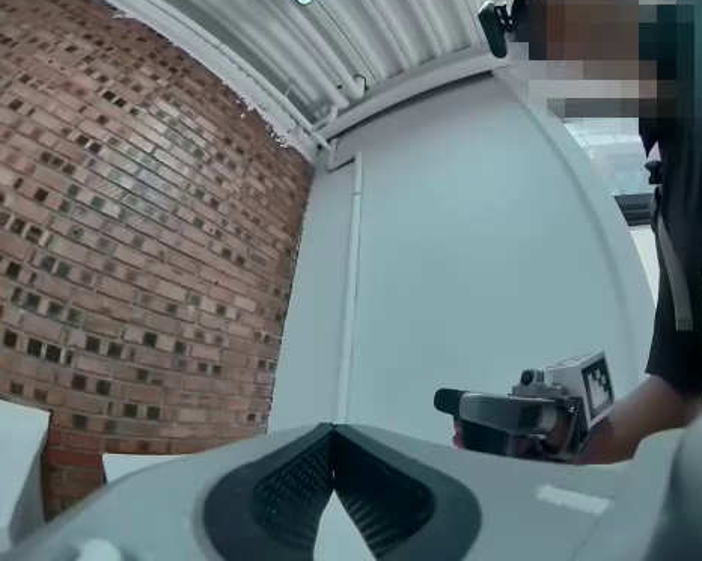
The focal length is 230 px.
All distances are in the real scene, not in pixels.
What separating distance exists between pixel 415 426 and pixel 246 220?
1061 millimetres

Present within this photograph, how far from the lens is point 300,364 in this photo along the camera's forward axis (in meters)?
0.921

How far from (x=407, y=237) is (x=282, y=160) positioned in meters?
0.912

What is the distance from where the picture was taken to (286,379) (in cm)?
92.3

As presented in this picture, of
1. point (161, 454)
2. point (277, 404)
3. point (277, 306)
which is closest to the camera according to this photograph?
point (161, 454)

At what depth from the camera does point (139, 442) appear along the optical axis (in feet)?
1.395

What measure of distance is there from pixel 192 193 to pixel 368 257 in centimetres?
76.4

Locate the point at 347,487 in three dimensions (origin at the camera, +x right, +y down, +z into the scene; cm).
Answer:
(0.0, 9.3, 7.8)

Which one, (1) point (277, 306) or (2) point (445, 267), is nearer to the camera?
(2) point (445, 267)

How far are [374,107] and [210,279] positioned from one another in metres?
1.457

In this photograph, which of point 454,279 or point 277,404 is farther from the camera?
point 277,404

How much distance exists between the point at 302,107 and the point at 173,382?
1.856 meters

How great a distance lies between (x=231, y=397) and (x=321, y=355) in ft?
1.342

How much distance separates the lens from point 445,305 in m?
0.715

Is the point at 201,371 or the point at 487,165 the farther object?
the point at 487,165

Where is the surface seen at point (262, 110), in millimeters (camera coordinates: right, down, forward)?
(-504, -1052, 1203)

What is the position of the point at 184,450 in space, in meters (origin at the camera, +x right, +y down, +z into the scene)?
(-0.576, 0.576, 0.537)

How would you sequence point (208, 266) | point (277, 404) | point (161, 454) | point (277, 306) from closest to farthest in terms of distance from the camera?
point (161, 454)
point (208, 266)
point (277, 404)
point (277, 306)

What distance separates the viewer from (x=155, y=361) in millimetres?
554

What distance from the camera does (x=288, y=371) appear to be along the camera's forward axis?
3.071 ft

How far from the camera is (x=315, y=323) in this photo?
0.973 metres

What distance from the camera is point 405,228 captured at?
0.930 m

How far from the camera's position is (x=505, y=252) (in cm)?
67.6
